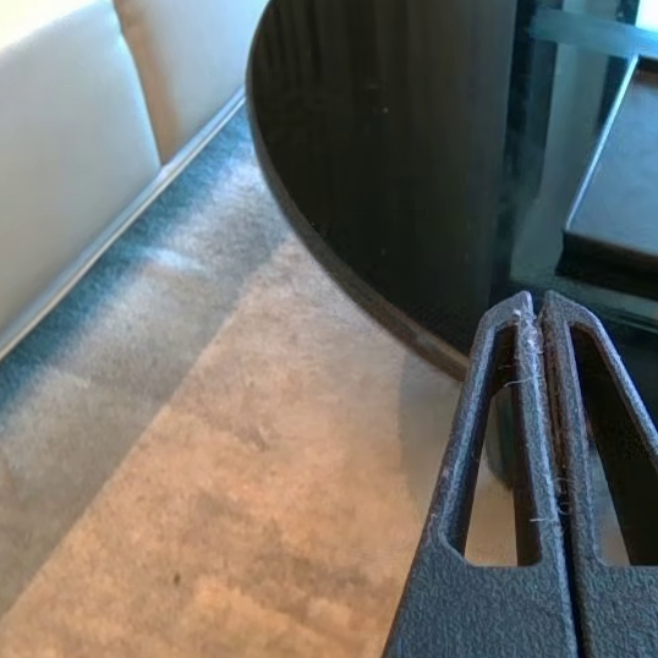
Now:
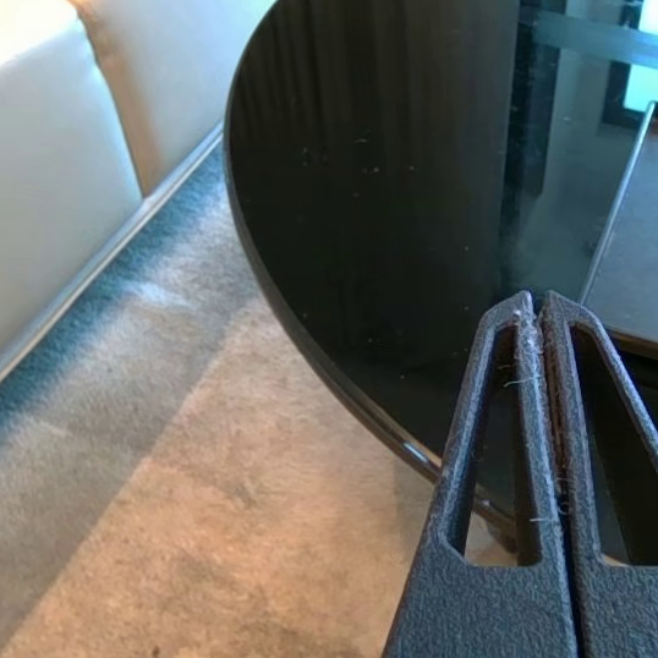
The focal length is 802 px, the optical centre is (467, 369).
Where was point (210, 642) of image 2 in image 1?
[228, 570]
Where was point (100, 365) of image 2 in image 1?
[120, 323]
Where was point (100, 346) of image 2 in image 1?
[120, 306]
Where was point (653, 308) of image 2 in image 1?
[635, 225]
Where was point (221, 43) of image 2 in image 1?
[234, 21]
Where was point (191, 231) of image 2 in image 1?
[204, 202]
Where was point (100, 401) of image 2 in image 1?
[121, 356]
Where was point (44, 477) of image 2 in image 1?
[69, 424]
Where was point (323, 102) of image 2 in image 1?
[337, 54]
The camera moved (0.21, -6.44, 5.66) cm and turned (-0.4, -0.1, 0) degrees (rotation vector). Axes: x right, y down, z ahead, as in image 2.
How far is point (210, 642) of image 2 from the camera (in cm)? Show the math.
Same point in image 1: (228, 570)
Lens distortion: small
Without the rotation = (228, 570) rotated by (0.4, 0.1, 0) degrees = (230, 564)
Shift in y = 564 - 642 = -78 px
Pixels from centre = 564 - 369 = 195 px
Depth = (focal length * move down - pixels from centre * move ahead) / shift = (802 * (-6.44) - 195 * 5.66) / (-78) = (-5164.88 - 1103.7) / (-78) = -6268.58 / (-78) = 80.4 cm
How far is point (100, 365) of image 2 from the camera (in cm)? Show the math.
Same point in image 1: (120, 323)
Lens distortion: small
Without the rotation = (120, 323) rotated by (0.4, 0.1, 0) degrees = (122, 317)
Shift in y = 317 - 365 = -48 px
Pixels from centre = 317 - 369 = -52 px
Depth = (focal length * move down - pixels from centre * move ahead) / shift = (802 * (-6.44) - (-52) * 5.66) / (-48) = (-5164.88 - (-294.32)) / (-48) = -4870.56 / (-48) = 101.5 cm
